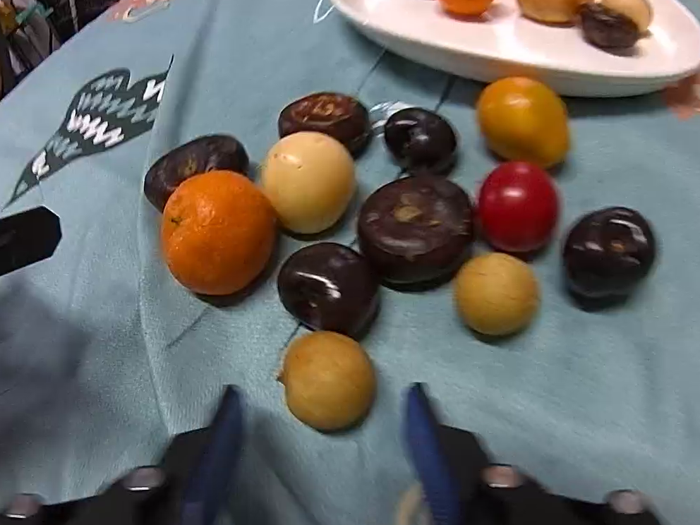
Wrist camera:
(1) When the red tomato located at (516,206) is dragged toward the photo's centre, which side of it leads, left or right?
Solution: Left
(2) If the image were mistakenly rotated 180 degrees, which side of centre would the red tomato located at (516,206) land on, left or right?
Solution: Left
